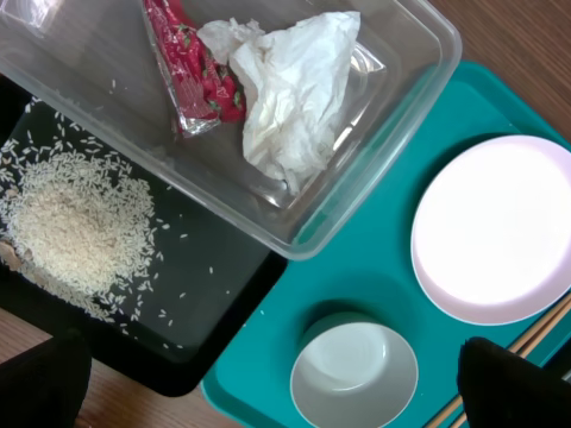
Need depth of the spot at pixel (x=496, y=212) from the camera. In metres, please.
0.385
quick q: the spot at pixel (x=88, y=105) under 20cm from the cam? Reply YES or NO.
NO
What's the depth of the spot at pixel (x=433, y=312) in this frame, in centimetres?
40.5
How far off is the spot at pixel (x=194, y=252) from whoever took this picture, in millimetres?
368
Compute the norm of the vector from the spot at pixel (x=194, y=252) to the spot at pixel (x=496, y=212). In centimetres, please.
29.9
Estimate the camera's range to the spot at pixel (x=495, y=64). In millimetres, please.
357
